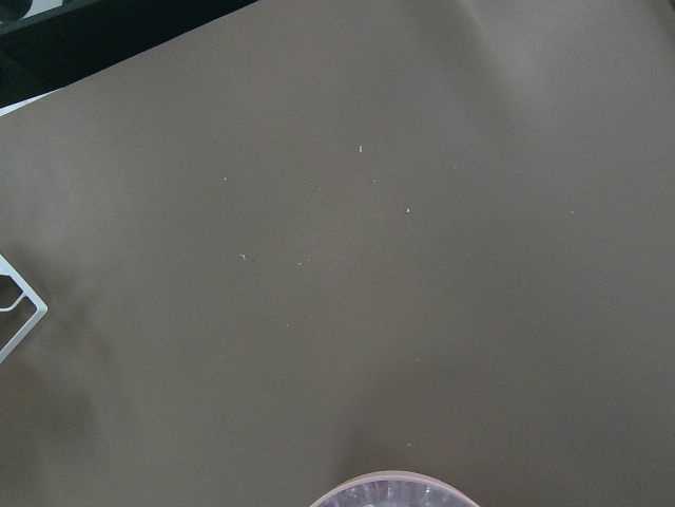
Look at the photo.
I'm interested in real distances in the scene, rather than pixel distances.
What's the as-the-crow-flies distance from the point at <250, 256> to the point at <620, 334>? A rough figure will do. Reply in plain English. Straight-line distance, the point at <250, 256> to the point at <620, 334>: 36 centimetres.
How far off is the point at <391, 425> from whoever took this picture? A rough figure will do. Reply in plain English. Measured from the camera, the point at <391, 425> is 47 centimetres away.
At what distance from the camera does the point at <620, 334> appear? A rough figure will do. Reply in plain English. From the viewpoint of this photo, the point at <620, 334> is 45 centimetres away.
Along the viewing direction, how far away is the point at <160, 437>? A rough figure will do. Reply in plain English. The depth of the point at <160, 437> is 50 centimetres.
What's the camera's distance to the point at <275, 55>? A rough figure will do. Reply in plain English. The camera sees the point at <275, 55> at a depth of 53 centimetres.
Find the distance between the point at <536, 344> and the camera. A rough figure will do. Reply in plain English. The camera depth at the point at <536, 344> is 46 centimetres.
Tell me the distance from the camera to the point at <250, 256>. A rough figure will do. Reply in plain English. Along the camera's viewing axis, the point at <250, 256> is 51 centimetres out.
